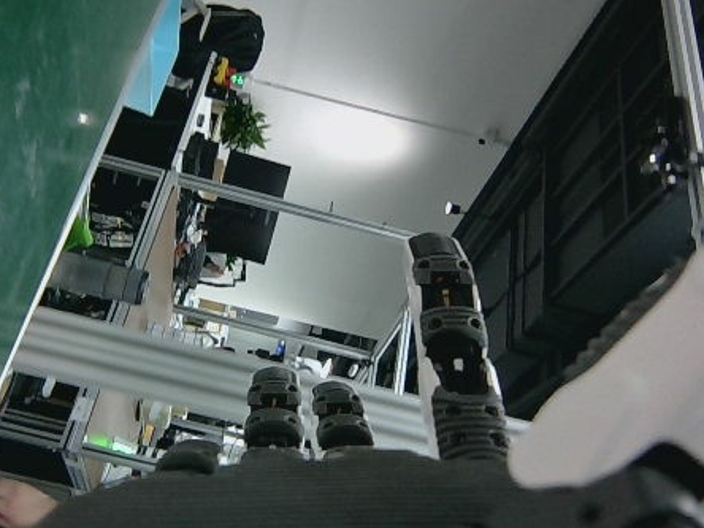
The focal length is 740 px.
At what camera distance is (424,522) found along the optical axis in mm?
79

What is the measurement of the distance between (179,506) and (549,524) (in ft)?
0.130

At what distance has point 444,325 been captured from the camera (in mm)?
199

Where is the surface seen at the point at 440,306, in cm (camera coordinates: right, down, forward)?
(2.4, 1.2, 20.4)

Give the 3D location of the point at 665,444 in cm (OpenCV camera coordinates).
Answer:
(2.9, 1.7, 7.0)

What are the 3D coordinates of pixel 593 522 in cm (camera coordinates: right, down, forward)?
(2.2, 2.3, 6.8)

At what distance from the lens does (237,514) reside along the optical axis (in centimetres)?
8.0

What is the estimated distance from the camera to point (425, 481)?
0.283ft

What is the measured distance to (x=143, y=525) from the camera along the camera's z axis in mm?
79

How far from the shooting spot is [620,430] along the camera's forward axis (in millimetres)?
72

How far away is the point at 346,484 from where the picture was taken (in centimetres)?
8.6

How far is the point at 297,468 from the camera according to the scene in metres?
0.091

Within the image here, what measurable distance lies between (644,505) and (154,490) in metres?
0.053

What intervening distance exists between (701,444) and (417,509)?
0.029m

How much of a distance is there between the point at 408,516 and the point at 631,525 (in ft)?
0.078

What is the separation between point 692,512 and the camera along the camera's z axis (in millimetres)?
66

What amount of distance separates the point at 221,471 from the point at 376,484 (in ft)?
0.072
